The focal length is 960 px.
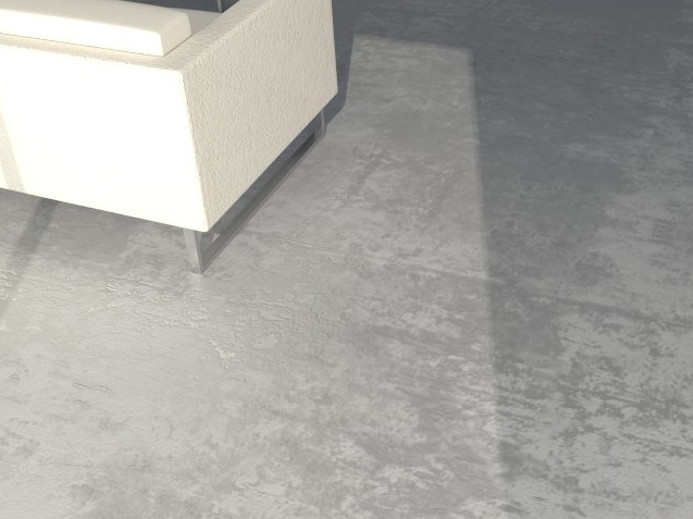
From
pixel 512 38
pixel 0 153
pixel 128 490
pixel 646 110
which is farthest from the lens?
pixel 512 38

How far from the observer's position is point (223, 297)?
2.44 meters

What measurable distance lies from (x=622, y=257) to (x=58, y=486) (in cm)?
146

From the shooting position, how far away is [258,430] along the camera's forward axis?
2.07 m

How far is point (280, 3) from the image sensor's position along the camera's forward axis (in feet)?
8.22

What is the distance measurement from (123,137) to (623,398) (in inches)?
51.3

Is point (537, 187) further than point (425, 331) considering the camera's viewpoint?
Yes

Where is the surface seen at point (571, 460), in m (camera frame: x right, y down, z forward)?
(0.45, 0.41, 1.95)

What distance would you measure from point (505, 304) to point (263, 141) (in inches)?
30.5

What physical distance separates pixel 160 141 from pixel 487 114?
1.25 meters

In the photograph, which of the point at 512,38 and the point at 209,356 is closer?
the point at 209,356

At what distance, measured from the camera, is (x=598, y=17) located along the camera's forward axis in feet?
12.1

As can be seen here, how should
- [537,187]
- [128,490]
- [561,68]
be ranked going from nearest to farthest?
[128,490] → [537,187] → [561,68]

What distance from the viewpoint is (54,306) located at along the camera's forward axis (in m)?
2.45

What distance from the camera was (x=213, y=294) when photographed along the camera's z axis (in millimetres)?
2455

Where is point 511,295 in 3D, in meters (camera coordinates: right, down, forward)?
(0.41, 0.09, 2.38)

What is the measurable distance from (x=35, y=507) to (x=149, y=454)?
0.79ft

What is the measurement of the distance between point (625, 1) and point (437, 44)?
0.84m

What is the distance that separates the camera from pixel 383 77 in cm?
338

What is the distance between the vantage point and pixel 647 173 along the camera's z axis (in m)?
2.79

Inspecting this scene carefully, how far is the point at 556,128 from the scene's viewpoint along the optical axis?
3023 mm

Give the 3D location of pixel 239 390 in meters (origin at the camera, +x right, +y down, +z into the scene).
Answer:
(-0.24, 0.29, 2.17)

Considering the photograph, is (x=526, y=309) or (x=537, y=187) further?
(x=537, y=187)
